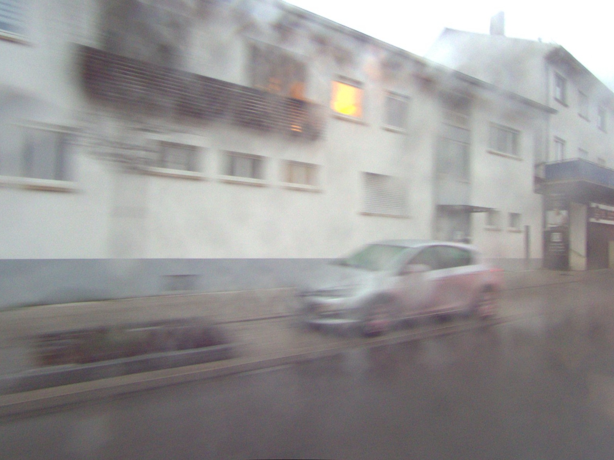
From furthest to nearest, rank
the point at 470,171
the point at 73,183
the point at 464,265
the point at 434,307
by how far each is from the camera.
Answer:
the point at 470,171 > the point at 73,183 > the point at 464,265 > the point at 434,307

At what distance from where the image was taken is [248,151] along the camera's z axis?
392 inches

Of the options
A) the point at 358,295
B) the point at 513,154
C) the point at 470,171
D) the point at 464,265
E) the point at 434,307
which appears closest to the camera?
the point at 358,295

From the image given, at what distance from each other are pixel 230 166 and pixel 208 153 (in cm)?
255

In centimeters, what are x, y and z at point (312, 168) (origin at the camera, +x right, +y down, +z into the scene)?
(14, -177, 1128)

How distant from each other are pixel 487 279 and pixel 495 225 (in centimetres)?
991

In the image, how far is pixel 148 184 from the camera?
8568 millimetres

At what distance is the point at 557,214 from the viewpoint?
1761 centimetres

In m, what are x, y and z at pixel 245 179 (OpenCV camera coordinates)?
(-1.65, -1.29, 9.99)

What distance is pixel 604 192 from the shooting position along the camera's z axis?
2039 centimetres

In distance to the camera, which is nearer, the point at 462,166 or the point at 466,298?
the point at 466,298

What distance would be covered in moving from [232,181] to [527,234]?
14468mm

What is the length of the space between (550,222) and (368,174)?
1077cm

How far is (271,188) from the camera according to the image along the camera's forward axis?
10347 mm

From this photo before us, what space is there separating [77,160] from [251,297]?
502 cm

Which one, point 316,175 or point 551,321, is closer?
point 316,175

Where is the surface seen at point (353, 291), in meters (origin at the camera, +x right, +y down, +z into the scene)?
(0.71, 0.92, 5.87)

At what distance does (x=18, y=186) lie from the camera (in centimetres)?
725

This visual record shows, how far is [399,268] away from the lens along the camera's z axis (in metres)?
6.38

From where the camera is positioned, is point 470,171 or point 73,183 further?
point 470,171

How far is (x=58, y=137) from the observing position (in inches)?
302

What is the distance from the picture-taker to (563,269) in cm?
1706

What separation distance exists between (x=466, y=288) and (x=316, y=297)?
3.03 m
